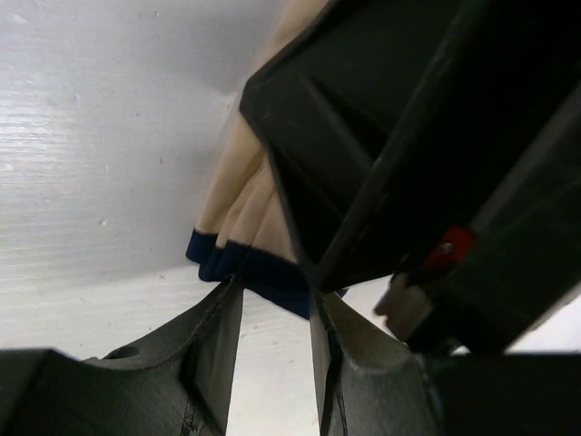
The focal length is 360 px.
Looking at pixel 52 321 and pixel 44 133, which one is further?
pixel 52 321

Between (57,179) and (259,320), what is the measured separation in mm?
116

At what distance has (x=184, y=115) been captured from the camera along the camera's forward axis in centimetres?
12.5

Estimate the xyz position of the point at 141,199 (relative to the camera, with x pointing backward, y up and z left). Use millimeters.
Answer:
(-135, 8, 59)

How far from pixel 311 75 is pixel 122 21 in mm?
65

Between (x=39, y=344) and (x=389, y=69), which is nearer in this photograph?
(x=389, y=69)

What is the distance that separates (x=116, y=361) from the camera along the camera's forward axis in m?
0.063

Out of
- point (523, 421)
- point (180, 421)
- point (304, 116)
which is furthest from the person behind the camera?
point (304, 116)

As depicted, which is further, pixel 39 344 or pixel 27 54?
pixel 39 344

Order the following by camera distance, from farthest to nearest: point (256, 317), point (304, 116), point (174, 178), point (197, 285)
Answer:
1. point (256, 317)
2. point (197, 285)
3. point (174, 178)
4. point (304, 116)

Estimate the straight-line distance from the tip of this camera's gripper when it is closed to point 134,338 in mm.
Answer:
78

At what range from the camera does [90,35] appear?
10.5 cm

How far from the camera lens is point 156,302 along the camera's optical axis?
6.34 inches

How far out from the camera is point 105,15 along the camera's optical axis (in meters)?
0.104

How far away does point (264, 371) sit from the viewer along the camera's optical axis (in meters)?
0.214

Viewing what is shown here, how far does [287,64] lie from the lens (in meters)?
0.091

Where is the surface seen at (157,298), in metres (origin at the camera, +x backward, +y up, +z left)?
(-0.160, -0.035, 0.063)

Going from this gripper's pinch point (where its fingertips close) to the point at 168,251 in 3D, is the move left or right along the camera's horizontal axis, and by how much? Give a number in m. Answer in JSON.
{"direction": "left", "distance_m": 0.046}

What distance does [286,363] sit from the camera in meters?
0.218

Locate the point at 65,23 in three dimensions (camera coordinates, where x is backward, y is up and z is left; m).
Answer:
(-0.101, 0.057, 0.067)

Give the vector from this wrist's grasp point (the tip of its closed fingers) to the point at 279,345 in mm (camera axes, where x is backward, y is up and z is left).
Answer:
(-59, -49, 2)

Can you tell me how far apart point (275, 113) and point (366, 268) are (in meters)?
0.051

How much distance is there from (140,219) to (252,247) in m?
0.046

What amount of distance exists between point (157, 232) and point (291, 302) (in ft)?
0.208

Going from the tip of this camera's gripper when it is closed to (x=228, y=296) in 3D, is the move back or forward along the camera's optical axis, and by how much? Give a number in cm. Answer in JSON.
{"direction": "back", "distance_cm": 3.2}

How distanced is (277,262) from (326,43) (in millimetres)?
87

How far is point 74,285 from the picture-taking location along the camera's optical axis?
0.143 meters
